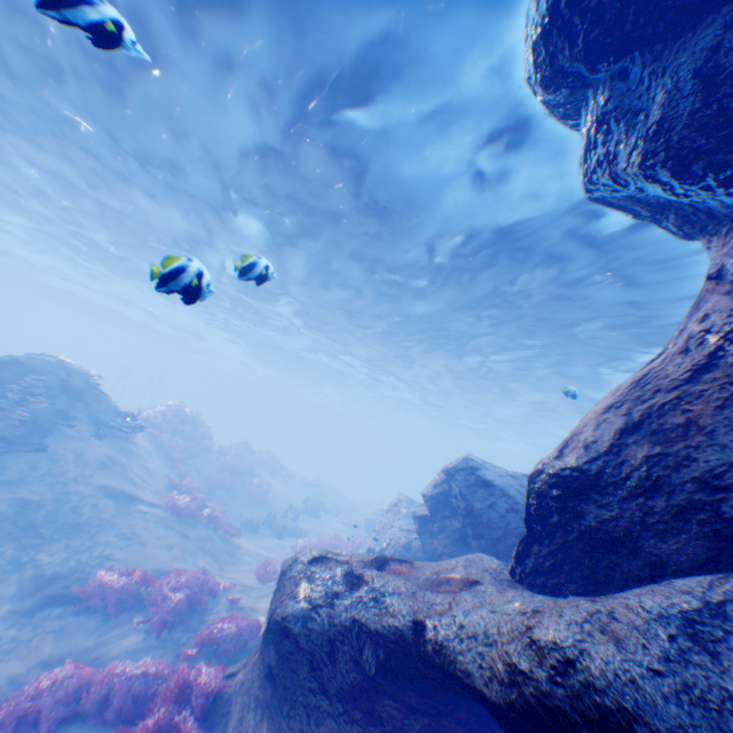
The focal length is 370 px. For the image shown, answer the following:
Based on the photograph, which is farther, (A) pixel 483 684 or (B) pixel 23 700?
(B) pixel 23 700

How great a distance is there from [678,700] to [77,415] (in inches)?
706

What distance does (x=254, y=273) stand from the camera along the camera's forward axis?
558 centimetres

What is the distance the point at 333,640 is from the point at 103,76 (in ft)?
50.7

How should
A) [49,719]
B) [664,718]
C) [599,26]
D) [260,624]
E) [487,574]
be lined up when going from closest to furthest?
1. [664,718]
2. [599,26]
3. [487,574]
4. [49,719]
5. [260,624]

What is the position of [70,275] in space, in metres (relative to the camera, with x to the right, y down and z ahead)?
(-27.79, -8.55, 34.41)

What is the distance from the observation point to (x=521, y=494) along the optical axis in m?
8.30

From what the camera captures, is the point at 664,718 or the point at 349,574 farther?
the point at 349,574

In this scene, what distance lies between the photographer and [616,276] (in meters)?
12.6

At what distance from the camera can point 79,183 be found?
57.1 feet

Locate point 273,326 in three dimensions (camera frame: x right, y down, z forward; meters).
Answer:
(-7.89, -3.34, 30.97)

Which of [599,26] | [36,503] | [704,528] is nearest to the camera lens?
[704,528]

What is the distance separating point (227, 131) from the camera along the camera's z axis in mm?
11492

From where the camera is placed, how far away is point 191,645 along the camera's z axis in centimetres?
793

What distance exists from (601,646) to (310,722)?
3.91 m

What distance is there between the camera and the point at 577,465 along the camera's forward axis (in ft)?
13.2

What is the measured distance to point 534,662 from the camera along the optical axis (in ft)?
9.09

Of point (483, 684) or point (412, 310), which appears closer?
point (483, 684)

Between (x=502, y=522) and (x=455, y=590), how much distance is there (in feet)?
13.3

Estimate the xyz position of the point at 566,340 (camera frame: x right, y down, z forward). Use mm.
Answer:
(9867, -1272, 18094)

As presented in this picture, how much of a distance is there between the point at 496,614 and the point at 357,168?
1171 centimetres

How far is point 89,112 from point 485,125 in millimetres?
13167

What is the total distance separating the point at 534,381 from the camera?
25.1 m
